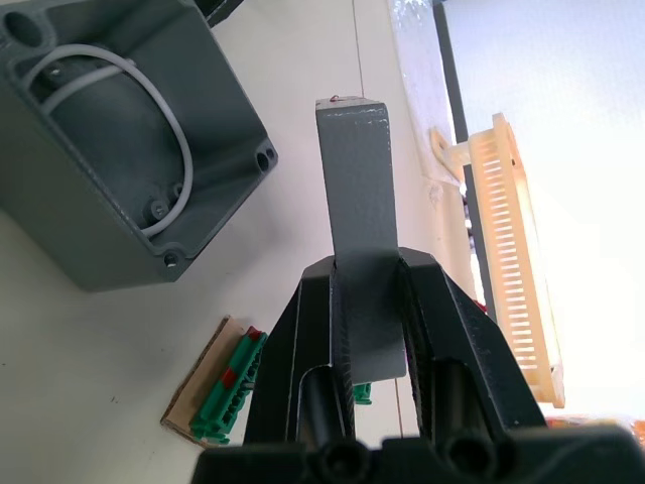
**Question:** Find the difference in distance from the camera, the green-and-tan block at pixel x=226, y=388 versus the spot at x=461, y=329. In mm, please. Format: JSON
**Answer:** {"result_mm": 82}

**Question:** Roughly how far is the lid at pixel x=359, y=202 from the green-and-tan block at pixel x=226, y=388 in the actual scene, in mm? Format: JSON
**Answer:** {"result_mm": 100}

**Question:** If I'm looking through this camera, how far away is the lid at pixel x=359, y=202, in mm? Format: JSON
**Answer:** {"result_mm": 88}

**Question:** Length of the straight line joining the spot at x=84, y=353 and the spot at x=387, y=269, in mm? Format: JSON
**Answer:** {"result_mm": 90}

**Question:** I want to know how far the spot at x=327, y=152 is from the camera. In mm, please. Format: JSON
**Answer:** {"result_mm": 86}

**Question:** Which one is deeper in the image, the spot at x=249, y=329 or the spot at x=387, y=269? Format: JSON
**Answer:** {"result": "spot at x=249, y=329"}

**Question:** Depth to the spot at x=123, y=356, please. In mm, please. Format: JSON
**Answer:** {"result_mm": 122}

